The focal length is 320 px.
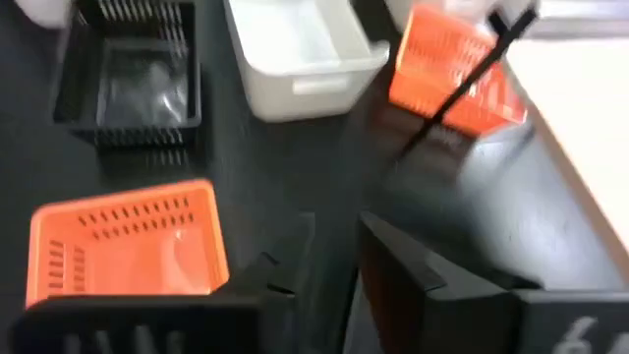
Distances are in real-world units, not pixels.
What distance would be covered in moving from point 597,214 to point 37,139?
0.43 metres

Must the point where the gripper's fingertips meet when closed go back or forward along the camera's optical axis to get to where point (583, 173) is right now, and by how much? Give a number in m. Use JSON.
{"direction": "forward", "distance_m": 0.085}

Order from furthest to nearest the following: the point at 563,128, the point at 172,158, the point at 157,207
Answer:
the point at 172,158 → the point at 157,207 → the point at 563,128

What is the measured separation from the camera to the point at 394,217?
320 mm

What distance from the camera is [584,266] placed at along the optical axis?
0.34 meters

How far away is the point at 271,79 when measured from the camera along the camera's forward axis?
275mm

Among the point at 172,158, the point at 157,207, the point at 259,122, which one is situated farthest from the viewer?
the point at 259,122

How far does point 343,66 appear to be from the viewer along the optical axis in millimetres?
283

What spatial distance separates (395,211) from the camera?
32.3cm

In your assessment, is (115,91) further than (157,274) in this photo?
Yes

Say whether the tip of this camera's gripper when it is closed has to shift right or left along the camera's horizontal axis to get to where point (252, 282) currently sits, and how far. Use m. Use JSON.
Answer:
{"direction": "left", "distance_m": 0.022}

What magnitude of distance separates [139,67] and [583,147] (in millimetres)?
392

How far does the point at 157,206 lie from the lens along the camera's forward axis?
238 mm

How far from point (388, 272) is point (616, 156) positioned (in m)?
0.23

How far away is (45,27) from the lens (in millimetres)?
335

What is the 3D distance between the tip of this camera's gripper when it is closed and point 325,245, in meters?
0.19

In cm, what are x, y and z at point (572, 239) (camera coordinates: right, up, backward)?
(28.8, -6.8, -35.1)

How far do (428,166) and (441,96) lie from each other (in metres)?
0.08

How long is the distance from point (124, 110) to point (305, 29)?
9.22 inches

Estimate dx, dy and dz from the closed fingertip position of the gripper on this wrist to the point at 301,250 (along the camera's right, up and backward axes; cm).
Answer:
(-1.3, 0.1, 3.2)

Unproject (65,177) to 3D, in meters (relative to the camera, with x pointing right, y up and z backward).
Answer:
(-0.214, 0.000, -0.275)

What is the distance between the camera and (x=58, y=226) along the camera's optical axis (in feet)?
0.71

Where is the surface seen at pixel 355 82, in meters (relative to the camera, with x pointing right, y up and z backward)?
(0.042, 0.092, -0.310)

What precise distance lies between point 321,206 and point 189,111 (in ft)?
0.54

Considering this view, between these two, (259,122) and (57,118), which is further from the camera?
(259,122)

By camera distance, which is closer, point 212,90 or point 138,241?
point 138,241

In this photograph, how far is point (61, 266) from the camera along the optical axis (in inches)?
8.51
